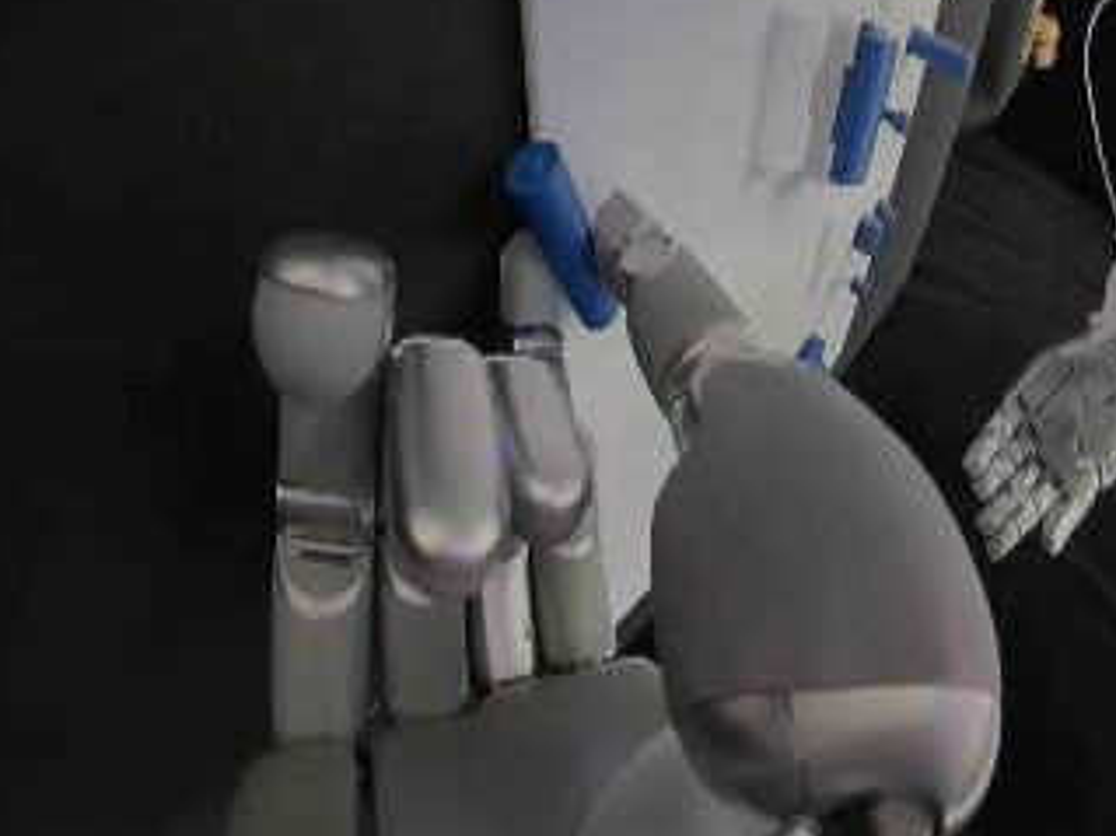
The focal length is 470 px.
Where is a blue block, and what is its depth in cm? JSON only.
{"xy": [540, 187], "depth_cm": 10.7}
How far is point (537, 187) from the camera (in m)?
0.107
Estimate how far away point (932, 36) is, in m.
0.225
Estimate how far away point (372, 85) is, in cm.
8.5
